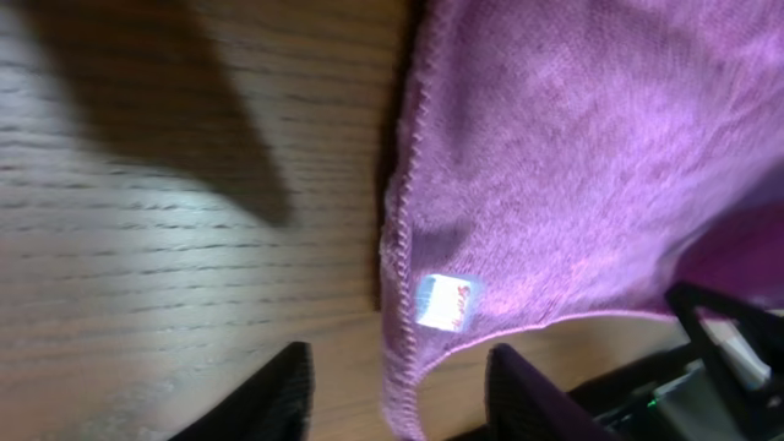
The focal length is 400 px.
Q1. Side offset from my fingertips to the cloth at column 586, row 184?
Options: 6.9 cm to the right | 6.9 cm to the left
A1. 6.9 cm to the right

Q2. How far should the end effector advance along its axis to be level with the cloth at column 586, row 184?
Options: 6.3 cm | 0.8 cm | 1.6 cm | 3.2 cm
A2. 6.3 cm

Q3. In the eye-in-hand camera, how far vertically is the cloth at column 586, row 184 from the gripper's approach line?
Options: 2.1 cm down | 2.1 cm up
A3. 2.1 cm up

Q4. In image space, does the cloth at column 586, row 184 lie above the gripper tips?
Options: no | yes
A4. yes

